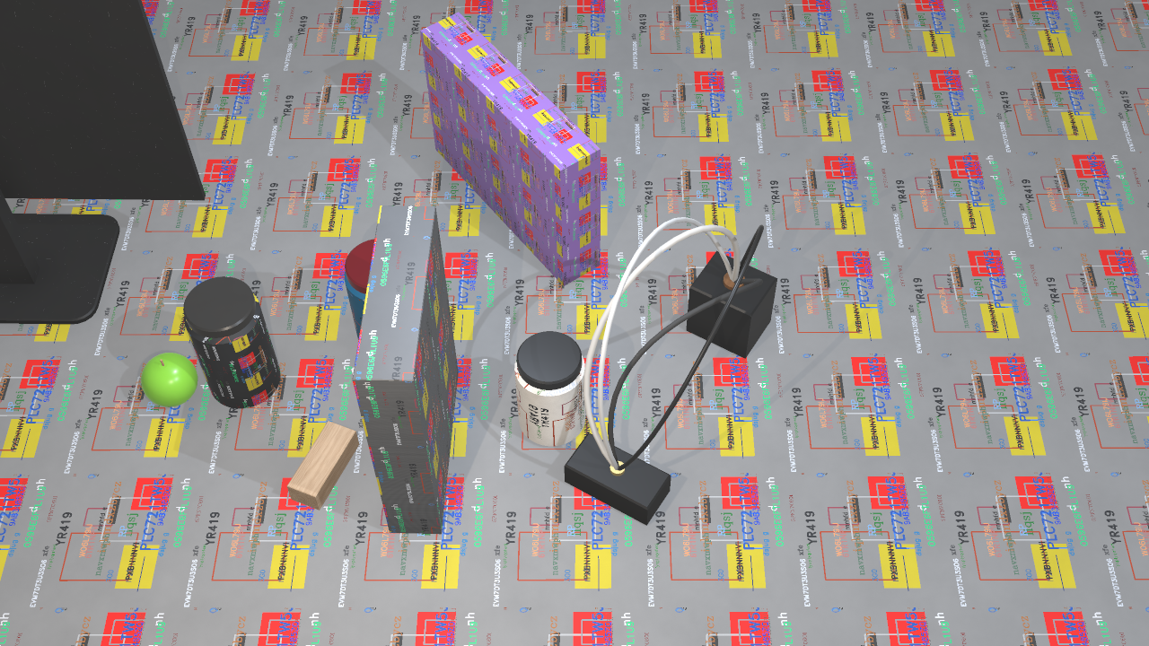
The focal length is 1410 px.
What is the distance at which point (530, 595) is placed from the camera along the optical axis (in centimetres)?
148.0

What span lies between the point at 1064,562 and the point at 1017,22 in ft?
2.802

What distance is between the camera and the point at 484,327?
1690 mm

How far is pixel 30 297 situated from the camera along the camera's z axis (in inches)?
67.49

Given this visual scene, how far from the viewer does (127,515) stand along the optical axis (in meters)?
1.543

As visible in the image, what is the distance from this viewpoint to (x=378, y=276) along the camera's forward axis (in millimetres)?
1364

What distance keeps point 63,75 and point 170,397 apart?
1.209ft

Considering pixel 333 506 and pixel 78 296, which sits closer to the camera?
pixel 333 506

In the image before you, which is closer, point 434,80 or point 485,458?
point 485,458

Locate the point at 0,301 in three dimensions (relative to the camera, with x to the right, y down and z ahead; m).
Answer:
(-0.695, -0.027, 1.711)

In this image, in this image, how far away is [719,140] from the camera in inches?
73.67

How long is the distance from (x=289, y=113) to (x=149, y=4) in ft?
1.061

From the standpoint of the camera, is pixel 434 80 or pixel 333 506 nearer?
pixel 333 506

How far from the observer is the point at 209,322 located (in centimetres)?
151.0

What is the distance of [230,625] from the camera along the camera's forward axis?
1463 millimetres

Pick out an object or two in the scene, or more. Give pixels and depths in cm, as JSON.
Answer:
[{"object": "box", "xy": [514, 148], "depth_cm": 163.8}]

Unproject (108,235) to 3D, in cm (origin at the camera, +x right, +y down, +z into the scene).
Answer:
(-58.5, -11.0, 177.2)

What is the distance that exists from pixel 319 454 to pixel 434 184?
1.439 ft
